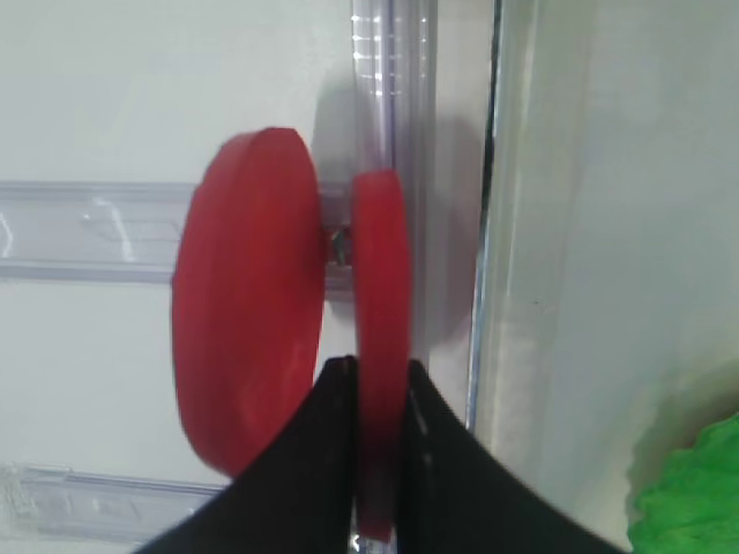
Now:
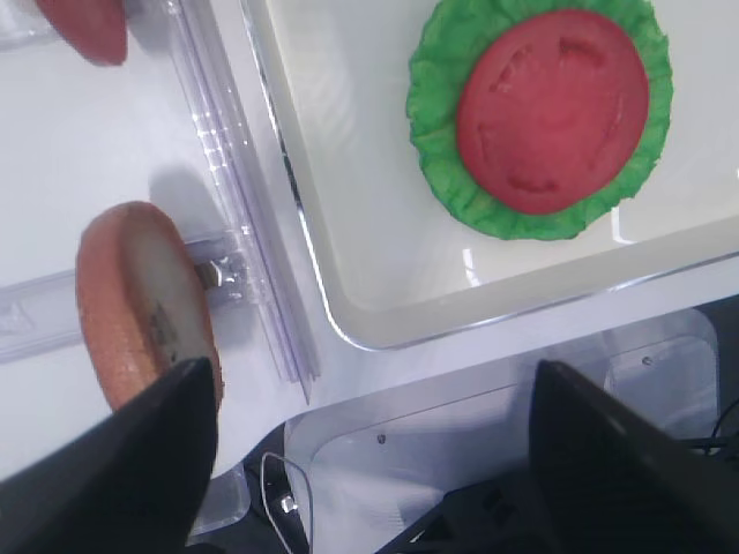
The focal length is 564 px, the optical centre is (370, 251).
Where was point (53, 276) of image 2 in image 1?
[169, 484]
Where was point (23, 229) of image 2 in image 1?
[150, 437]
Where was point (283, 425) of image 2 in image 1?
out of view
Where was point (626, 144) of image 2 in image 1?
out of view
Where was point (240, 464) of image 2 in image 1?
out of view
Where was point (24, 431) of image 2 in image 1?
out of view
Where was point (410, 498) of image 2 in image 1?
out of view
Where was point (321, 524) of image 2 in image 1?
out of view
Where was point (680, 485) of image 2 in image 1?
on the gripper
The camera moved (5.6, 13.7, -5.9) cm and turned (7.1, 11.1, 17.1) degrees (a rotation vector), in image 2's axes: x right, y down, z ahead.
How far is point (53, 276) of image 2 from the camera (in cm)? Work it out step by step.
Match in image 1: (169, 484)
Lens distortion: small
Corrected for the turn = (169, 484) rotated by (-7.1, -11.1, -17.1) degrees = (121, 671)
Parallax in y = 671 − 276 = 395 px
Pixels from centre = 671 − 251 = 420 px
Depth = (focal length × move down − pixels from centre × move ahead) / parallax = (564 × 13.7 − 420 × (-5.9)) / 395 = (7726.8 − (-2478)) / 395 = 10204.8 / 395 = 25.8 cm
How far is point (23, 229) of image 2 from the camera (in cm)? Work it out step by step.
Match in image 1: (150, 437)
Lens distortion: small
Corrected for the turn = (150, 437) rotated by (-7.1, -11.1, -17.1) degrees = (85, 625)
Parallax in y = 625 − 229 = 396 px
Pixels from centre = 625 − 251 = 374 px
Depth = (focal length × move down − pixels from centre × move ahead) / parallax = (564 × 13.7 − 374 × (-5.9)) / 396 = (7726.8 − (-2206.6)) / 396 = 9933.4 / 396 = 25.1 cm
